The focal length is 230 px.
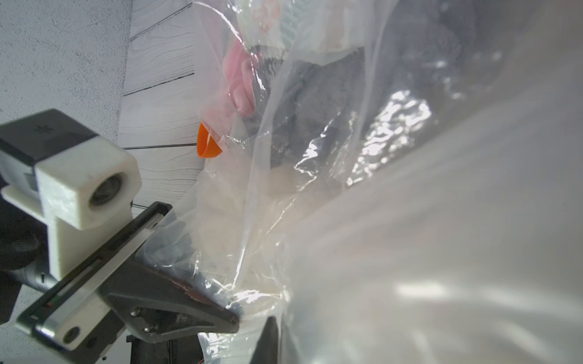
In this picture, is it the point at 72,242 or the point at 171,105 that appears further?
the point at 171,105

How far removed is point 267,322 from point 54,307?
0.382 ft

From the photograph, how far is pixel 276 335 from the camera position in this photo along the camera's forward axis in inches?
3.01

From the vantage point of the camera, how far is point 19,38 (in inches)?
18.95

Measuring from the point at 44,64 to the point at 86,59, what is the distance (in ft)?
0.250

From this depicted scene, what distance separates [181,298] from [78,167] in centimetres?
8.1

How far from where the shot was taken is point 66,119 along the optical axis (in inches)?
4.00

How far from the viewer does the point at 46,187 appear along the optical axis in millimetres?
85

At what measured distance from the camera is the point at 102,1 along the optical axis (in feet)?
1.776

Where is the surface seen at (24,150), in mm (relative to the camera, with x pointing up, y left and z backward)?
(10, 95, -81)

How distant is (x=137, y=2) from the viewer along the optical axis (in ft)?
1.870

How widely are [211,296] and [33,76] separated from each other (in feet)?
2.274

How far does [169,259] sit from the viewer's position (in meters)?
0.142

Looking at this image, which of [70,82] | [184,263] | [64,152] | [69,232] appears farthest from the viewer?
[70,82]

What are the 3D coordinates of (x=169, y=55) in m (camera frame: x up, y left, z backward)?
(0.297, 0.306, -0.578)

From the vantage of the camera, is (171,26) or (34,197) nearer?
(34,197)

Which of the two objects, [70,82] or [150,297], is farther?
[70,82]

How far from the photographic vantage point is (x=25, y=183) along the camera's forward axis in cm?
8.8

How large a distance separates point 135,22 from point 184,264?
2.254 ft

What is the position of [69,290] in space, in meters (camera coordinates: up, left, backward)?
(-0.054, 0.119, -0.121)

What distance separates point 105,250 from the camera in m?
0.142

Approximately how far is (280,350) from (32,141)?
118 mm

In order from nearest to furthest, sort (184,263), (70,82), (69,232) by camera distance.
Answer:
(69,232)
(184,263)
(70,82)
